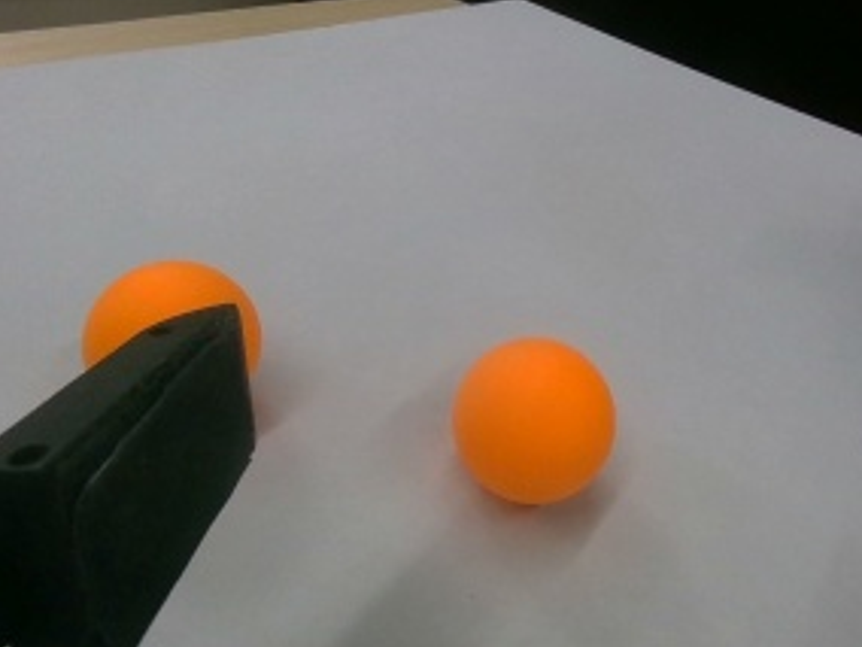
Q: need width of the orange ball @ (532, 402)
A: Around 0.038 m
